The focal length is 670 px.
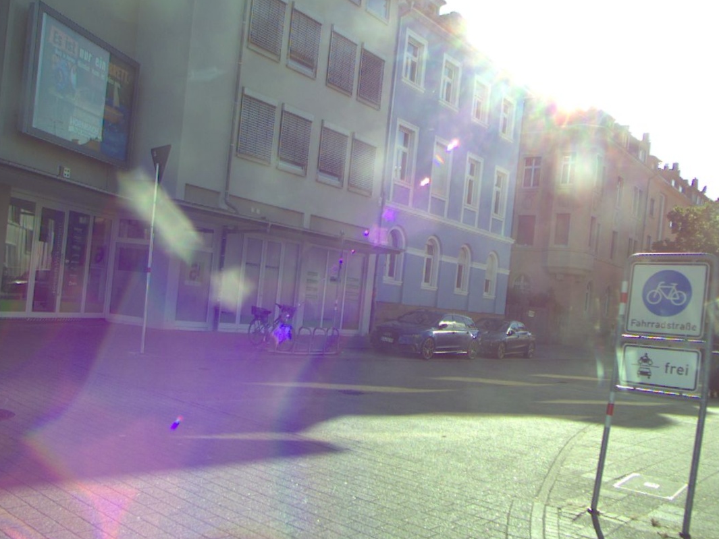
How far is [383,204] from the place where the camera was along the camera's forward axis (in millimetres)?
25111

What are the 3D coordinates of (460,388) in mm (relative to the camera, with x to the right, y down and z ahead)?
(2203, 2532, 14773)

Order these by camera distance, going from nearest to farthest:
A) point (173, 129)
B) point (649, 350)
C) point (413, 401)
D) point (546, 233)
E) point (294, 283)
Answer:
point (649, 350), point (413, 401), point (173, 129), point (294, 283), point (546, 233)

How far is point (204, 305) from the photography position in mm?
18713

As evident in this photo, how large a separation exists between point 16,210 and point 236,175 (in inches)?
263

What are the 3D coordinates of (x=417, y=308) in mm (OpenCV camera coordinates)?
(2336, 1551, 27457)

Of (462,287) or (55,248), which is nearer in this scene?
(55,248)

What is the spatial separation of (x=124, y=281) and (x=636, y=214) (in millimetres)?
41692

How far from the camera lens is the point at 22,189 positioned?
14715 mm

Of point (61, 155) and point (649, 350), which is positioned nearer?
point (649, 350)

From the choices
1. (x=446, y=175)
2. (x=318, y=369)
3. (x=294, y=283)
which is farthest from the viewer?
(x=446, y=175)

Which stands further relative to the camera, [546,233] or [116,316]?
[546,233]

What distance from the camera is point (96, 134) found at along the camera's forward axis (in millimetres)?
16317

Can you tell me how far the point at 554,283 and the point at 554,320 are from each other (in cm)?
215

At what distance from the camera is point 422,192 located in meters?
27.5

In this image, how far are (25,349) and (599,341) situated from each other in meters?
40.5

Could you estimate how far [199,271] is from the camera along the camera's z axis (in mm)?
18478

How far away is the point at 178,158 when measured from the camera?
1770cm

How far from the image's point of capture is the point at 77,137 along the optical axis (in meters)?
15.6

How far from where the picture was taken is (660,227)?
56362mm

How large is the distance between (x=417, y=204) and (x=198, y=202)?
1112cm

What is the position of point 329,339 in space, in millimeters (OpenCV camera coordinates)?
(-994, 2197, 21501)

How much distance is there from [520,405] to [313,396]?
4.22 metres
